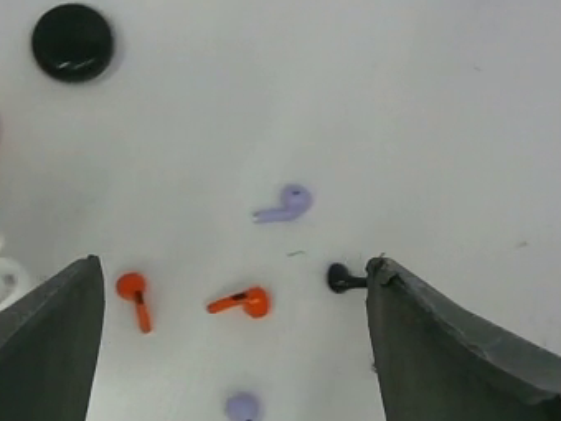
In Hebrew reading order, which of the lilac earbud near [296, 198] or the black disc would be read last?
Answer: the black disc
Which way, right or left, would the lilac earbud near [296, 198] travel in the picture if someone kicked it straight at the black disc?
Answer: left
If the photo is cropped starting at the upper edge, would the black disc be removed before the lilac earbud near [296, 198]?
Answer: yes
